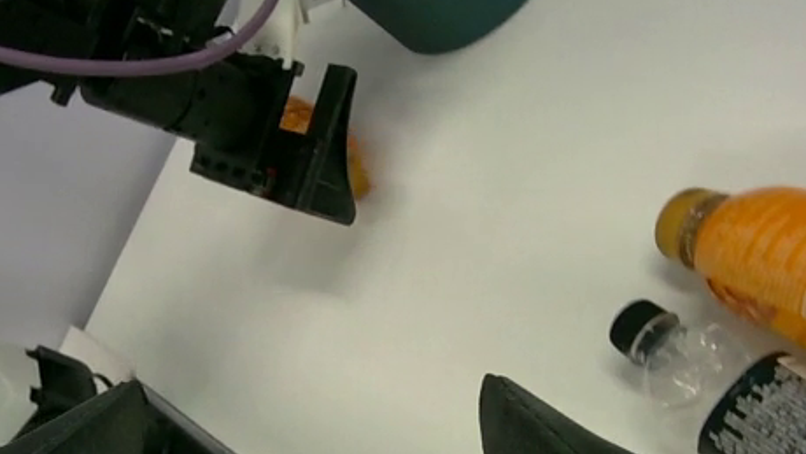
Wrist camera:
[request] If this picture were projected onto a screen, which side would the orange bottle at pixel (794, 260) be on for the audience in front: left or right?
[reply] Right
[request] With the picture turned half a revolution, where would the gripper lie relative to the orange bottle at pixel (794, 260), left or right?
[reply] Right
